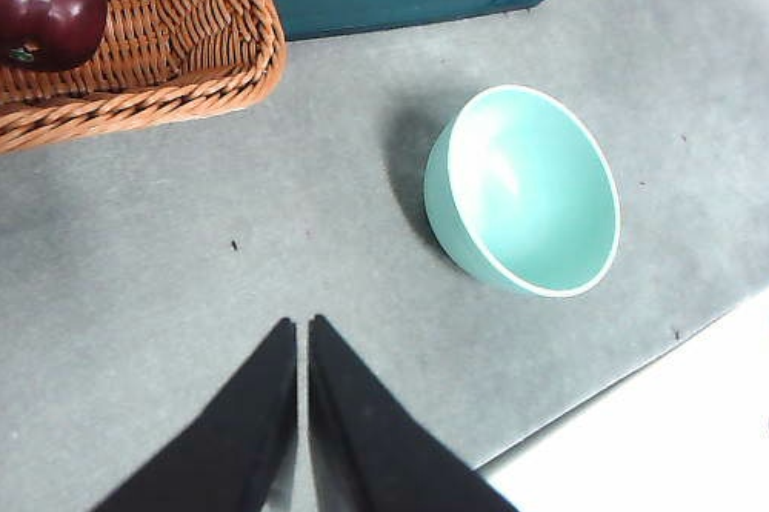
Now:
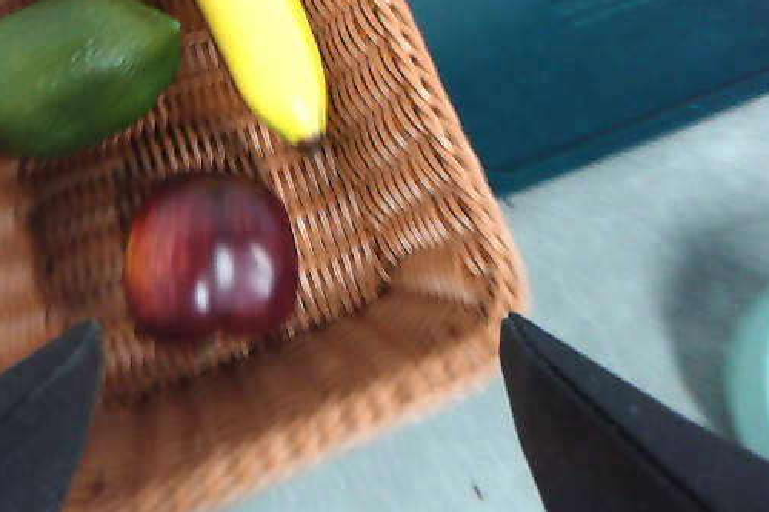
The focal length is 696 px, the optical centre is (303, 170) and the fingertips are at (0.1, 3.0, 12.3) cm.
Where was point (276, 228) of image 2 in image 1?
out of view
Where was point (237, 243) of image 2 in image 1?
out of view
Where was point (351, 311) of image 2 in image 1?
[144, 84]
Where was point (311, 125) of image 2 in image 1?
out of view
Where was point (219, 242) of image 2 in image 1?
out of view
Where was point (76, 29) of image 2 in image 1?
out of view
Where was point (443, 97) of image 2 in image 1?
out of view
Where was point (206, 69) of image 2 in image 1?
out of view
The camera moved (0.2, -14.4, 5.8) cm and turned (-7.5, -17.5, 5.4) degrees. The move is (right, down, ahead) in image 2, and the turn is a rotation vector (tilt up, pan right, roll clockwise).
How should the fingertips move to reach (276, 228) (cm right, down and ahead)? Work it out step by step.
Same point in image 1: out of view, so can't triangulate
Depth by eye ≈ 24.8 cm
Right of the camera = (x - centre x) · depth / focal length = (276 - 303) · 24.8 / 696 = -1.0 cm
Down from the camera = (y - centre y) · depth / focal length = (228 - 170) · 24.8 / 696 = 2.1 cm
Offset = (right, down, depth) - fingertips = (-1.0, 2.1, 24.8) - (0.1, 3.0, 12.3) = (-1.1, -0.9, 12.5) cm
Is that point where the fingertips would close? no
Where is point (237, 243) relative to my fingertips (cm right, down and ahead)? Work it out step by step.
Same point in image 1: out of view, so can't triangulate
Depth by eye ≈ 24.0 cm
Right of the camera = (x - centre x) · depth / focal length = (237 - 303) · 24.0 / 696 = -2.3 cm
Down from the camera = (y - centre y) · depth / focal length = (243 - 170) · 24.0 / 696 = 2.5 cm
Offset = (right, down, depth) - fingertips = (-2.3, 2.5, 24.0) - (0.1, 3.0, 12.3) = (-2.4, -0.5, 11.7) cm
Is that point where the fingertips would close? no
